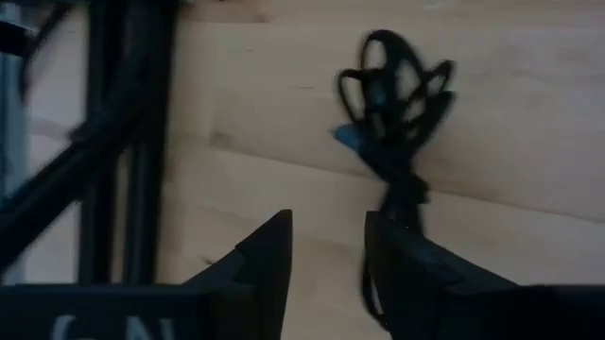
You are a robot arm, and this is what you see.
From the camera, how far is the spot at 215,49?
~23.7 centimeters
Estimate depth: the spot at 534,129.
~16.5 centimeters
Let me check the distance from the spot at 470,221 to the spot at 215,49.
~21.7 centimeters
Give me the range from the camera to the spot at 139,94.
~22.2 centimeters
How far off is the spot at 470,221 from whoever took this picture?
~18.1 centimeters
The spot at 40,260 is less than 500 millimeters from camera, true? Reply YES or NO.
YES
